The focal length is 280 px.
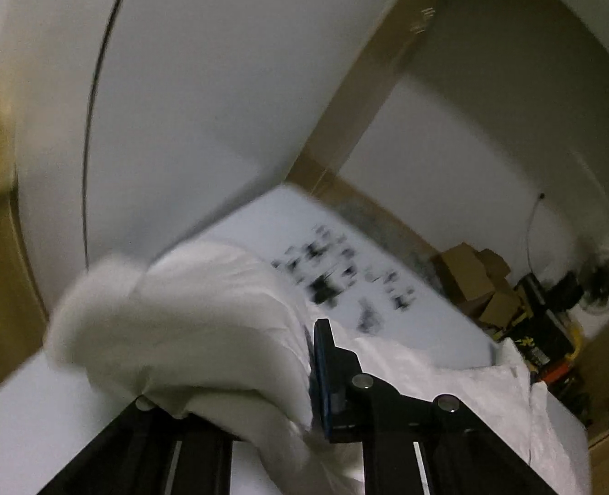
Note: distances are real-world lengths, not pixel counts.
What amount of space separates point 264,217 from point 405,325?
0.293m

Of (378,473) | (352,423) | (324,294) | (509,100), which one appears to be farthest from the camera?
(509,100)

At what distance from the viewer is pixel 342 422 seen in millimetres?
71

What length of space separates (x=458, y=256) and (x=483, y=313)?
34.2 centimetres

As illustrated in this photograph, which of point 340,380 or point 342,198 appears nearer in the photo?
point 340,380

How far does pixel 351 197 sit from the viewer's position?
168.2 centimetres

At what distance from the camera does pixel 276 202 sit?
0.504m

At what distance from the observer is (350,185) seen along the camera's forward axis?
1.827m

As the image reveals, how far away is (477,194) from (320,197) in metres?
1.038

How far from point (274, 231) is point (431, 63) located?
5.306 ft

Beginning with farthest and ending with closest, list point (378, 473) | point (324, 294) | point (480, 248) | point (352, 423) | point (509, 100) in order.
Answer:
1. point (480, 248)
2. point (509, 100)
3. point (324, 294)
4. point (352, 423)
5. point (378, 473)

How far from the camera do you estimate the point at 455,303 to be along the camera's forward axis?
128.6 centimetres

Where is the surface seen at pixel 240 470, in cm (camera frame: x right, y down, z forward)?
(-5.5, 19.4, 18.2)

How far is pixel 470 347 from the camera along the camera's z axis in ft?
1.562

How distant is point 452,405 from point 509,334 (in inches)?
73.23

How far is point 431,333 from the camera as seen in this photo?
17.62 inches

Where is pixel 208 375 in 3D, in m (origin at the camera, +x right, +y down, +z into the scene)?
(-0.034, 0.045, 0.087)

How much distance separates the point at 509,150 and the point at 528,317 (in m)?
1.051

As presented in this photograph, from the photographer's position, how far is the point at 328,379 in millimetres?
89

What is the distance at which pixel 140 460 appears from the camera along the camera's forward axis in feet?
0.150

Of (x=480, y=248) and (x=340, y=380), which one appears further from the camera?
(x=480, y=248)

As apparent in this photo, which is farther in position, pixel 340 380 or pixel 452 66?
pixel 452 66

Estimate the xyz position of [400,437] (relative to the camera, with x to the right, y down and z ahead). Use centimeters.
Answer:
(2.5, 4.9, 5.7)
